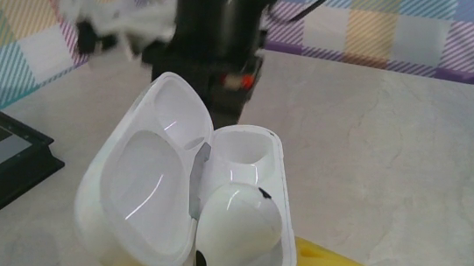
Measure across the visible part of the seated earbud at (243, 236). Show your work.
Real size ≈ 1.4 cm
Endpoints: (197, 229), (277, 242)
Apparent size = √((277 − 197)² + (242 − 229)²) = 81 px
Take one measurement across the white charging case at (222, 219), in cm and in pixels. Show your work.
Real size ≈ 3.9 cm
Endpoints: (102, 148), (295, 263)
Apparent size = √((295 − 102)² + (263 − 148)²) = 225 px
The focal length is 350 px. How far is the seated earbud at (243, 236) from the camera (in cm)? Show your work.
Distance from the camera = focal length × real size / apparent size = 350 × 1.4 / 81 = 6.0 cm
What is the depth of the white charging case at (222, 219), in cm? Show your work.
Distance from the camera = focal length × real size / apparent size = 350 × 3.9 / 225 = 6.1 cm
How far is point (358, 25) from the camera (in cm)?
66.7
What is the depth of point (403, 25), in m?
0.629
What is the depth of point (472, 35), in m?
0.586
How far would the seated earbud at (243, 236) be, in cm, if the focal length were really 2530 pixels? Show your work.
Distance from the camera = focal length × real size / apparent size = 2530 × 1.4 / 81 = 43.7 cm
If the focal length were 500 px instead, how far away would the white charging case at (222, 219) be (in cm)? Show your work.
Distance from the camera = focal length × real size / apparent size = 500 × 3.9 / 225 = 8.7 cm
